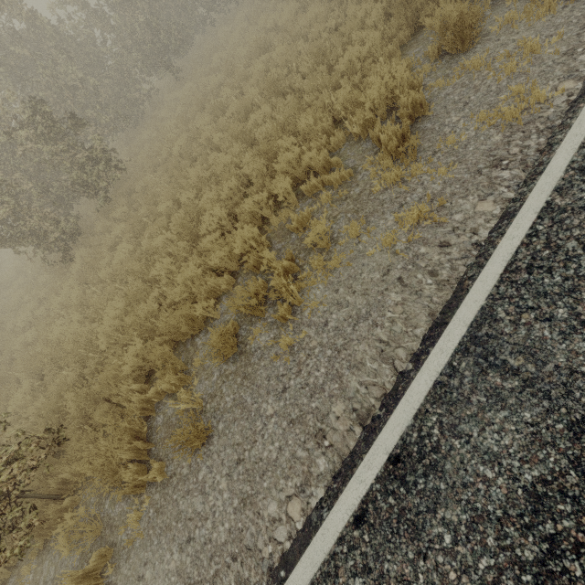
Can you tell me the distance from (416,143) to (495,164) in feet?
3.55

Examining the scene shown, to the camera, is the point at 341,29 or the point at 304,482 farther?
the point at 341,29

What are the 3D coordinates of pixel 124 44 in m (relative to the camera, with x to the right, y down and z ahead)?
(-8.15, -12.06, 14.22)

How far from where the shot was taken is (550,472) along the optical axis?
6.72ft

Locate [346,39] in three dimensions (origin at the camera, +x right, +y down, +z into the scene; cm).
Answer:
(139, -644, 746)

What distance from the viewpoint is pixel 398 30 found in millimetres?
6535

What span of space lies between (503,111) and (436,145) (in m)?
0.88

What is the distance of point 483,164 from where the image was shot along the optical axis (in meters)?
3.78

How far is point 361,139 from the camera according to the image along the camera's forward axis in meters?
5.42

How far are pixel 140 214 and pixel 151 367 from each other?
5.42 m

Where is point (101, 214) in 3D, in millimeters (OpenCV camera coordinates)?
(-6961, -2841, 10633)

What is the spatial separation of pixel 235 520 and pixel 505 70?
6937mm

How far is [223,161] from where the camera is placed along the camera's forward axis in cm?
735

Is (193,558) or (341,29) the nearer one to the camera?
(193,558)

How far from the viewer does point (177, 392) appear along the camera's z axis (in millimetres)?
4691

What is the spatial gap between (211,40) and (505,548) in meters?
22.9

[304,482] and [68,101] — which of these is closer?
[304,482]

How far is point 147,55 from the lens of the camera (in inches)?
599

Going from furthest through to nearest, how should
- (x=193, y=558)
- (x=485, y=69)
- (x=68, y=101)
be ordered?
(x=68, y=101) > (x=485, y=69) > (x=193, y=558)

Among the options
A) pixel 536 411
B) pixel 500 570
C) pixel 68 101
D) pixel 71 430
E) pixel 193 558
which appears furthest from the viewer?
pixel 68 101

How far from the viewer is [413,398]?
9.07 feet

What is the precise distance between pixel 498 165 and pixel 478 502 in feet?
12.0

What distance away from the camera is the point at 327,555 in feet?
8.27
